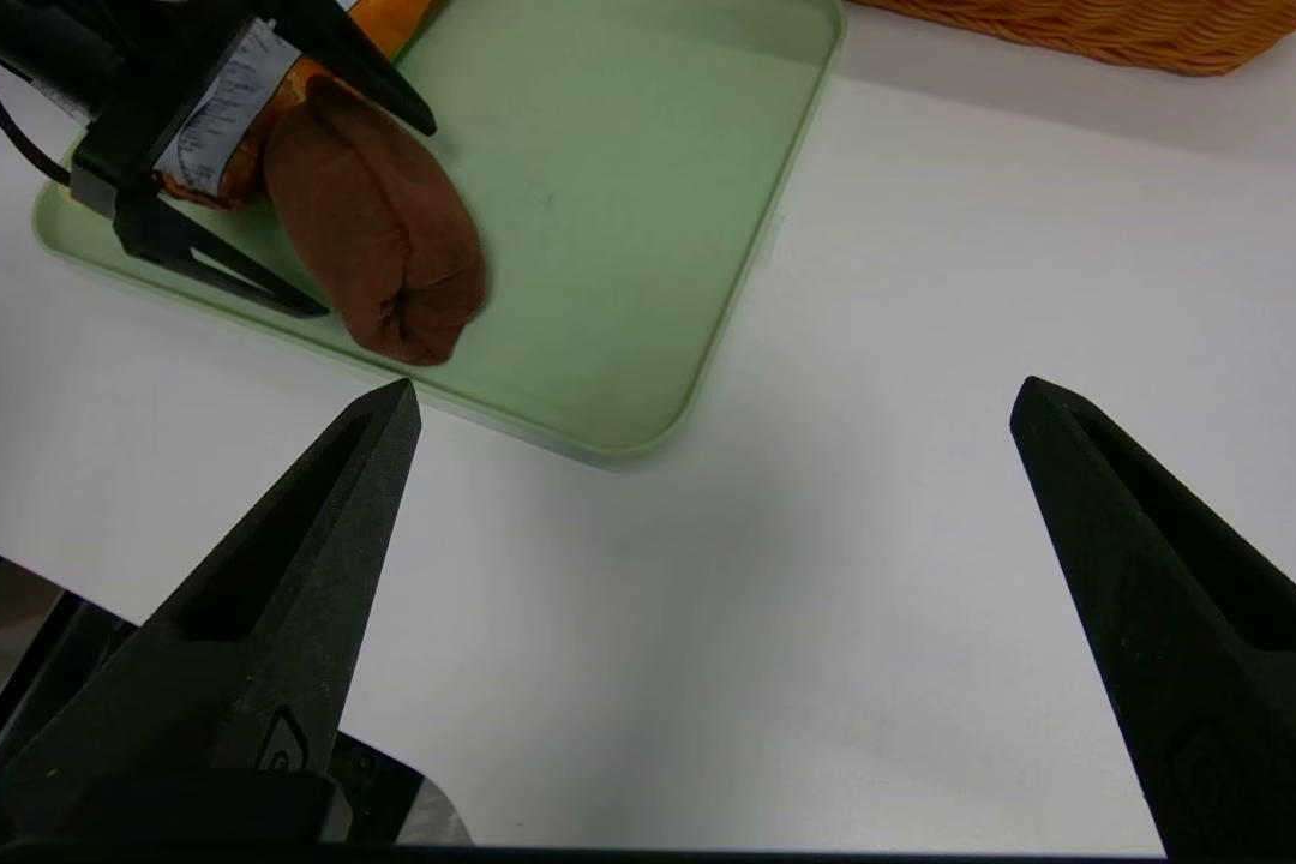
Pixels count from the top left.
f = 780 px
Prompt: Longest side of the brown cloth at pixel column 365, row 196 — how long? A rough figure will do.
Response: 12 cm

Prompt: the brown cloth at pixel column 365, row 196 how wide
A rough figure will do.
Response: 7 cm

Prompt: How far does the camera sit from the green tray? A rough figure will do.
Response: 39 cm

